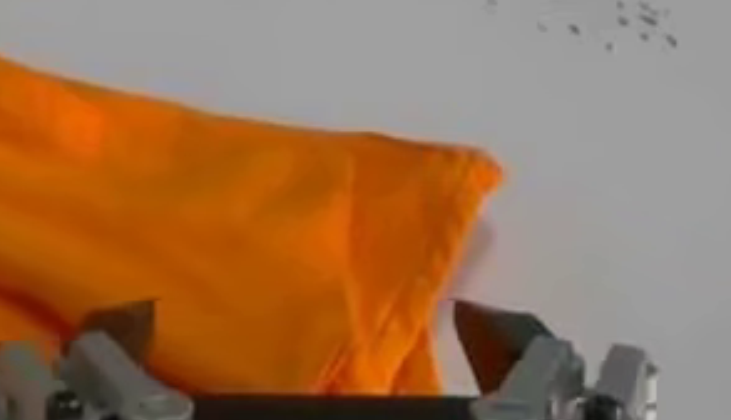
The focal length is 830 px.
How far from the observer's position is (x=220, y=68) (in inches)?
14.37

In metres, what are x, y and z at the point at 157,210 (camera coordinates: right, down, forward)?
(-0.076, 0.000, 0.295)

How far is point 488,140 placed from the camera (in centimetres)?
38.6

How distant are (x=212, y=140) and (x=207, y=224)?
44 mm

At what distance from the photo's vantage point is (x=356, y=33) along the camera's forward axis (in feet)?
1.35

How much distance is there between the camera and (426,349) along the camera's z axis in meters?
0.30

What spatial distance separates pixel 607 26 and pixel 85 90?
308mm

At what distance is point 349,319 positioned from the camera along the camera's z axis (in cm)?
28.4

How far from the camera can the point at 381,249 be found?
1.028 feet

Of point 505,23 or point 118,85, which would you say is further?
point 505,23

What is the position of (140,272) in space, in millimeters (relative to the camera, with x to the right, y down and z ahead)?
(-78, 21, 278)

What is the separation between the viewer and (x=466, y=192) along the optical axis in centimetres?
33.6

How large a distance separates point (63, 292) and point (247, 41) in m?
0.16

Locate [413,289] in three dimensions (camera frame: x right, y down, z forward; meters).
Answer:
(0.016, 0.028, 0.304)

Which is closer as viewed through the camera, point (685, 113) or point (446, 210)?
point (446, 210)

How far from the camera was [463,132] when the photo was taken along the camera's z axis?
385mm

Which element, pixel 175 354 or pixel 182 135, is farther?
pixel 182 135

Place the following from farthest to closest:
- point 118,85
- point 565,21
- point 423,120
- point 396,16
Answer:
1. point 565,21
2. point 396,16
3. point 423,120
4. point 118,85

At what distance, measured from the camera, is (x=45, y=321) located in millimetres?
263

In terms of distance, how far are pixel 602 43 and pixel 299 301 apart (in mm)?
274

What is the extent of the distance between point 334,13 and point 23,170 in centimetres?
19.1

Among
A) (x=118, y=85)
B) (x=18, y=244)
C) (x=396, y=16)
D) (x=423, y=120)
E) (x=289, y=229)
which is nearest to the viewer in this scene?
(x=18, y=244)

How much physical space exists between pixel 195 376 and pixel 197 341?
1.1 cm
